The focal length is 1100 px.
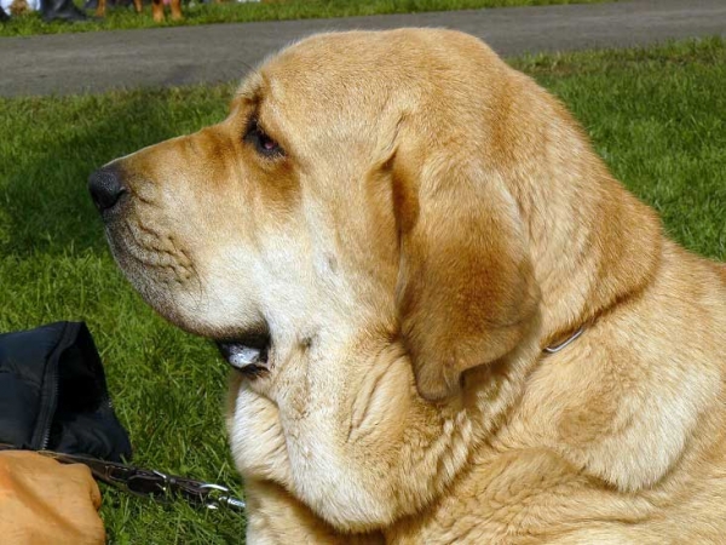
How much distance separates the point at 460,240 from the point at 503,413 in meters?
0.49

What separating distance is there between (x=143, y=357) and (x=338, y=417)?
2.18 m

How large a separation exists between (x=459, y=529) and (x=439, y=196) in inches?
34.2

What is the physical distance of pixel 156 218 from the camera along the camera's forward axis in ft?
10.2

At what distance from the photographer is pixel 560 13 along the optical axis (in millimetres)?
15969

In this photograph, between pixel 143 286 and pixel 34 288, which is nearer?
pixel 143 286

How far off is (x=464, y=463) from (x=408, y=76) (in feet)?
3.33

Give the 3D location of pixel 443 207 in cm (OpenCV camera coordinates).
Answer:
(20, -16, 268)

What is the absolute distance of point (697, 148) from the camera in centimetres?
748

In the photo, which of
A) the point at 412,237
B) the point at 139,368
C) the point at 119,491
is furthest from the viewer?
the point at 139,368

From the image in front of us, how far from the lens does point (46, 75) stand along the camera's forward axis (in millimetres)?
12258

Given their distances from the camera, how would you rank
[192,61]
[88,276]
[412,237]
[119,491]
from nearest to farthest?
[412,237] < [119,491] < [88,276] < [192,61]

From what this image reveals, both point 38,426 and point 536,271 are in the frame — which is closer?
point 536,271

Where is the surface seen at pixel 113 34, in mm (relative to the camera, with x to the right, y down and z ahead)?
(-3647, -3470, 16047)

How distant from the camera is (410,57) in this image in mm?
2932

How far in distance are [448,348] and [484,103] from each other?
0.66m

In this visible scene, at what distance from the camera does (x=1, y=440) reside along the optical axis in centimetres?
393

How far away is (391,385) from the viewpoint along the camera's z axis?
2908 millimetres

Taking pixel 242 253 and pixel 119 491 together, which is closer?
pixel 242 253

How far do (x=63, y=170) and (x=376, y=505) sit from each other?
17.5ft

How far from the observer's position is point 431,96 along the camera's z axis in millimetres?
2834

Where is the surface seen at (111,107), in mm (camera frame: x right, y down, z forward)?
(-2189, -1440, 9586)

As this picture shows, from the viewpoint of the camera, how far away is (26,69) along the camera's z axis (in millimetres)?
12859
